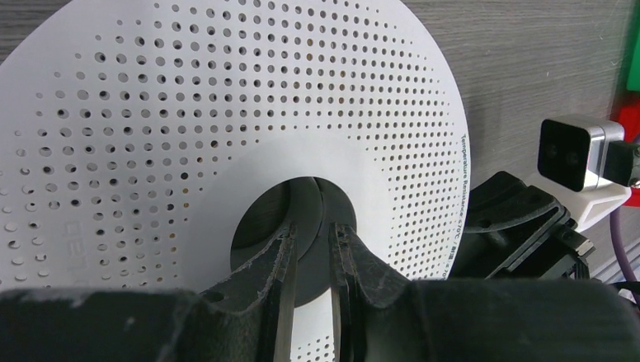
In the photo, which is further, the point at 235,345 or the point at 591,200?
the point at 591,200

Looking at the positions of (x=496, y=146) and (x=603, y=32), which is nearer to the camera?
(x=496, y=146)

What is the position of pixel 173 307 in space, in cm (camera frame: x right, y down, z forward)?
(-1.3, 1.1, 3.2)

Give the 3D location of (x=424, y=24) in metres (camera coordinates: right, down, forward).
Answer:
(0.067, -0.100, 0.227)

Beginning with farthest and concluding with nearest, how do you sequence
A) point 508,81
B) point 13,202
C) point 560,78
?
1. point 560,78
2. point 508,81
3. point 13,202

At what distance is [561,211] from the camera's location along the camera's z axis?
197 mm

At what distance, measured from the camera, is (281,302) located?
0.263 feet

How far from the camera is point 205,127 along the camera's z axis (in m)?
0.11

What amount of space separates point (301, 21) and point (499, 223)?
0.16m

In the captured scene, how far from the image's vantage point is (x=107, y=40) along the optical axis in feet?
0.30

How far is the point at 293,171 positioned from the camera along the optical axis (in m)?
0.13

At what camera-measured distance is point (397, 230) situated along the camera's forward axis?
0.17 m

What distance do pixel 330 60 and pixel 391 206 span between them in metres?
0.07

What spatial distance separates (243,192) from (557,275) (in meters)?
0.19

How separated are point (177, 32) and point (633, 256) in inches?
30.52

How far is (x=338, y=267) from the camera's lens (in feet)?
0.31

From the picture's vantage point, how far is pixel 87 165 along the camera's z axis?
0.316ft

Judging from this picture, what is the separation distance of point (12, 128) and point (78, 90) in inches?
0.67

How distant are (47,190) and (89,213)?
11mm

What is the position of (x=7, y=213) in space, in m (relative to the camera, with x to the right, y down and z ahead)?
(-0.079, 0.008, 0.090)

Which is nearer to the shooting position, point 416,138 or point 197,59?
point 197,59

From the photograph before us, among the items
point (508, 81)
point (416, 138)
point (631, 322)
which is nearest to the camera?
point (631, 322)

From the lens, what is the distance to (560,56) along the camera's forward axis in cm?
32.0
